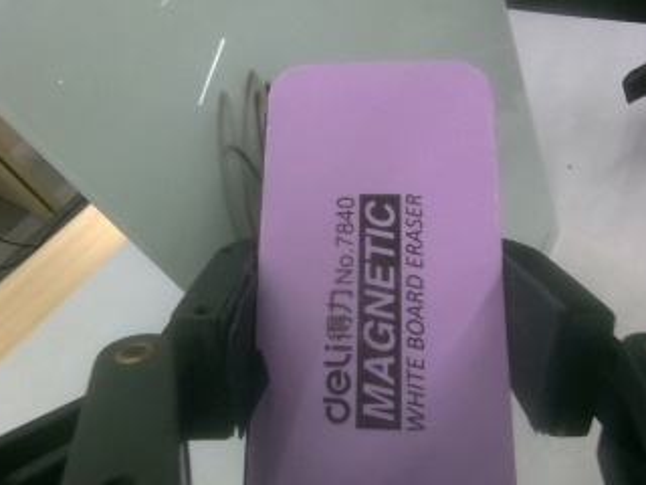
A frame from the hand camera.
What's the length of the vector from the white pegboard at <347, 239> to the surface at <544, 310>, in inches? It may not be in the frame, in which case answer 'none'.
none

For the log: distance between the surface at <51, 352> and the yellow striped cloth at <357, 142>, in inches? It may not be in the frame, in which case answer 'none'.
none

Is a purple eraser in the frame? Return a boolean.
true

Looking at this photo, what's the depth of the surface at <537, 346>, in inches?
2.9 inches

